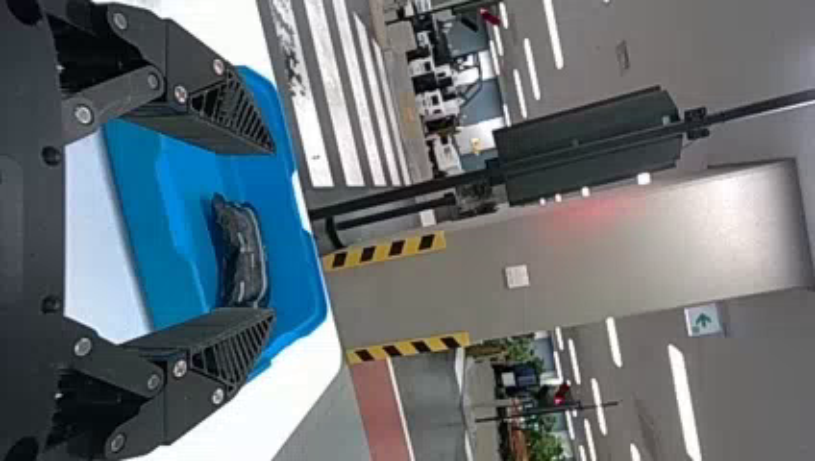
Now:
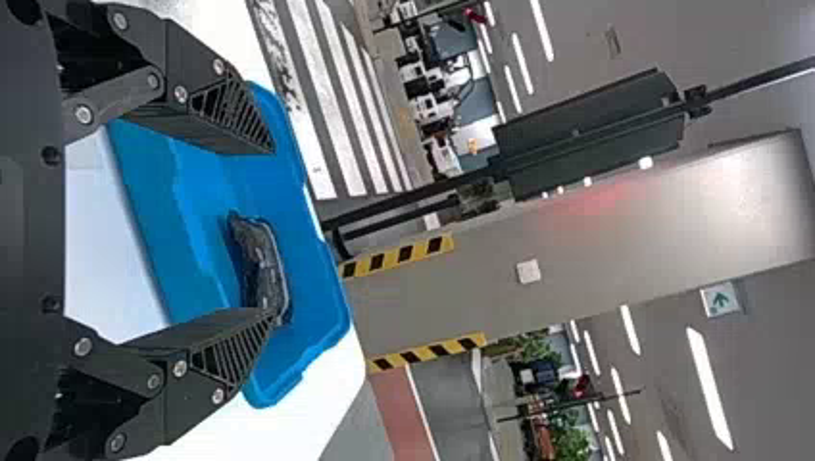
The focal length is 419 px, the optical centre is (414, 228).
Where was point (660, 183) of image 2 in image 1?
[656, 200]
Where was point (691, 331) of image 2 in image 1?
[672, 348]
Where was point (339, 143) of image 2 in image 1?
[341, 132]
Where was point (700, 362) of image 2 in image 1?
[678, 379]
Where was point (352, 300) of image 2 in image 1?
[334, 291]
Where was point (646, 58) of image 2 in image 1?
[652, 77]
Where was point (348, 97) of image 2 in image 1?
[355, 87]
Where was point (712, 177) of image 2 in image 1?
[707, 199]
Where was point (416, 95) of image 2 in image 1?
[423, 90]
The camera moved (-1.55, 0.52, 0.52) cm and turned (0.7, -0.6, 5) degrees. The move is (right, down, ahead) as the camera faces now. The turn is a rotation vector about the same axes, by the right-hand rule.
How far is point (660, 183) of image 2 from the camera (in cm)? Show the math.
In image 1: (656, 200)
Lens distortion: small
With the camera's turn undone = (656, 200) rotated by (-0.7, 0.6, -5) degrees = (658, 184)
Parallax in x = 658 − 660 = -2 px, too small to triangulate
Estimated depth ≈ 230.9 cm
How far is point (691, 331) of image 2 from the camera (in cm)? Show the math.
In image 1: (672, 348)
Lens distortion: small
With the camera's turn undone = (672, 348) rotated by (-0.7, 0.6, -5) degrees = (689, 331)
Parallax in x = 689 − 691 = -2 px, too small to triangulate
Estimated depth ≈ 417.7 cm
